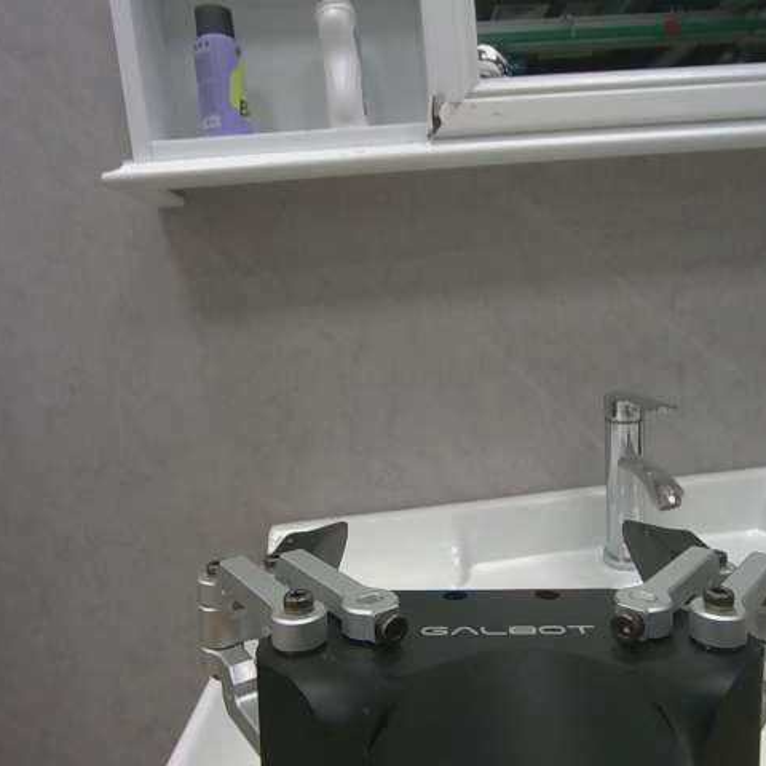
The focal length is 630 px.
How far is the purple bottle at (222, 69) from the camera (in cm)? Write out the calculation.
True span: about 4.2 cm
Edges: (197, 72), (243, 67)
Span in pixels = sqrt((243 - 197)^2 + (72 - 67)^2) = 46 px
Depth = focal length * true span / span in pixels = 630 * 4.2 / 46 = 57.5 cm
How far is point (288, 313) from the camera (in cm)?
69.3
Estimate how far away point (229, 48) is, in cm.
57.6
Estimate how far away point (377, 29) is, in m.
0.667
